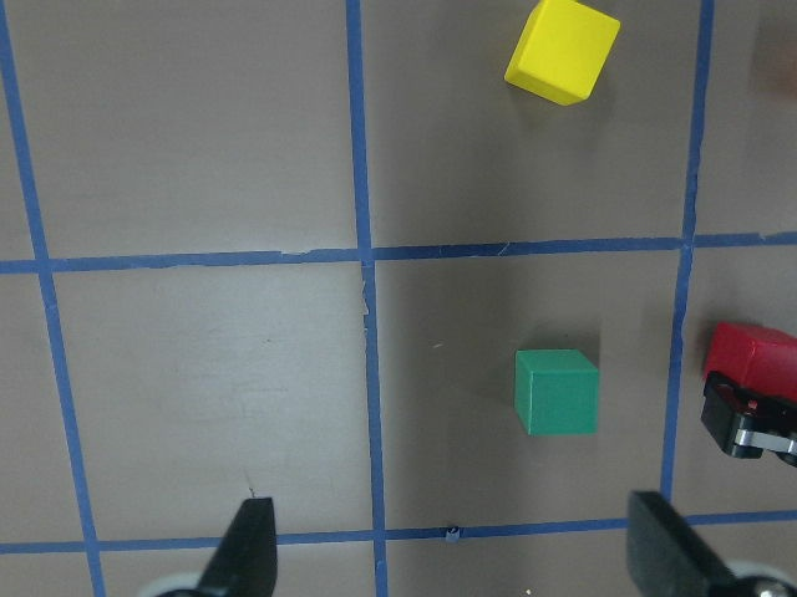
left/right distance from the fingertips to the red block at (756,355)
right: 0.231 meters
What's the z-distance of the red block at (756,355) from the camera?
0.399 meters
